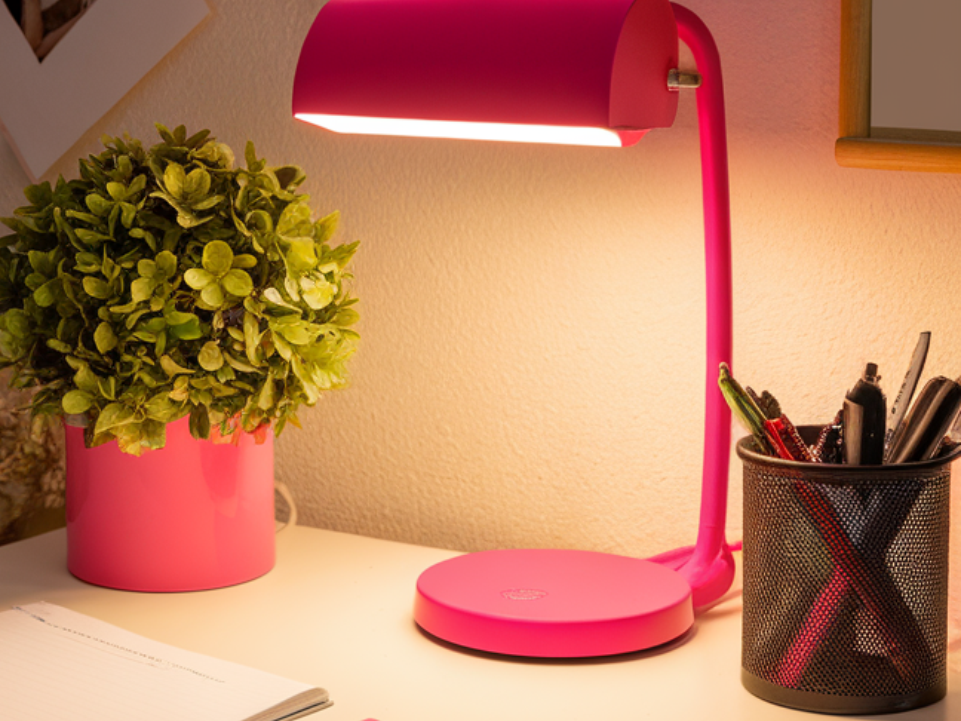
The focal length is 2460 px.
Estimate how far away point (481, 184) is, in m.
1.458
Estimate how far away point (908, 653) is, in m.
1.191
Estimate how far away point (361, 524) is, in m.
1.523
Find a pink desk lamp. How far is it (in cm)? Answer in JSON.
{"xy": [585, 104], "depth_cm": 121.3}
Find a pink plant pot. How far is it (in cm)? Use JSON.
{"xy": [169, 511], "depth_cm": 134.3}
